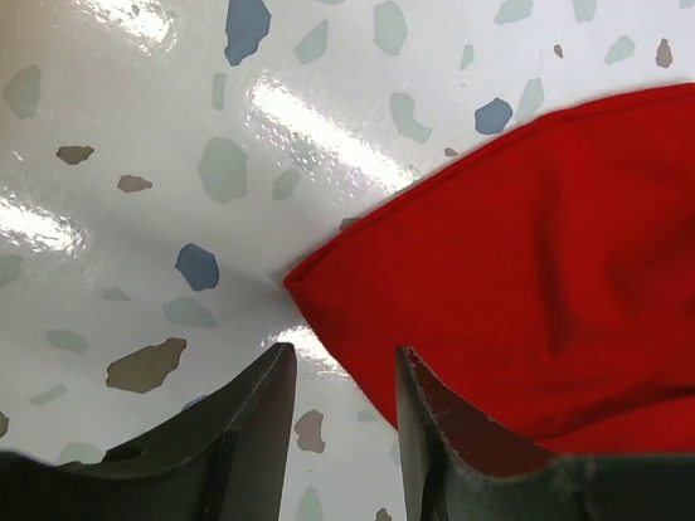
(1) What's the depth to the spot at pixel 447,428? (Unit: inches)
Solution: 3.3 in
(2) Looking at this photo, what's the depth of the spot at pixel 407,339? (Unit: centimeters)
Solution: 18.3 cm
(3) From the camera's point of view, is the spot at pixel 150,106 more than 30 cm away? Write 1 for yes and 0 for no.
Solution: 0
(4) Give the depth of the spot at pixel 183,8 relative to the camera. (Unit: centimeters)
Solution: 13.8 cm
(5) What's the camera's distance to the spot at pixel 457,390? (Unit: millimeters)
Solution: 195 mm
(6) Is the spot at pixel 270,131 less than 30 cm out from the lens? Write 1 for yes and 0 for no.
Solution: 1
